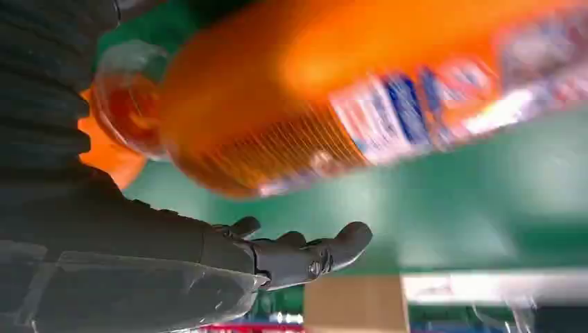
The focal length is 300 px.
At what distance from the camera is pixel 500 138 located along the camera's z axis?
0.191 m

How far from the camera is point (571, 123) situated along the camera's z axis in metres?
0.173

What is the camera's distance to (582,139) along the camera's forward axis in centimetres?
18.7

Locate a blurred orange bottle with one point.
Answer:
(333,91)

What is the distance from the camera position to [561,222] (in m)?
0.300

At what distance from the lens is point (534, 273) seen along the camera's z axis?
497 mm

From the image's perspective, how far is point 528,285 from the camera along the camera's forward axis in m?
0.533
